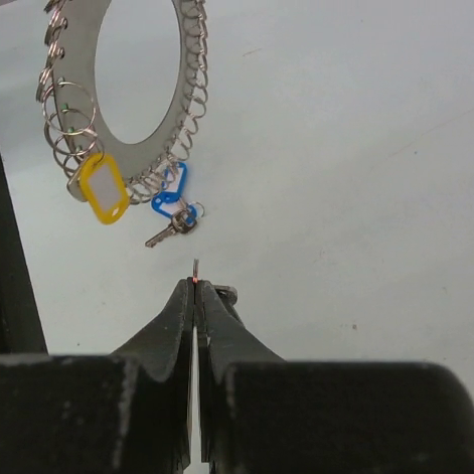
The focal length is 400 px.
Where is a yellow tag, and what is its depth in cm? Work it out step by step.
Pixel: (104, 193)
Opposite edges: (83, 196), (123, 180)
Size in the image = √((123 − 83)² + (196 − 180)²) = 43 px
True size ≈ 2.3 cm
Depth = focal length × true size / size in the image = 400 × 2.3 / 43 = 21.4 cm
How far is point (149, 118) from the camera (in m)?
0.438
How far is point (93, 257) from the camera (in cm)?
37.3
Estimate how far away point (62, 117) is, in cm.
17.6
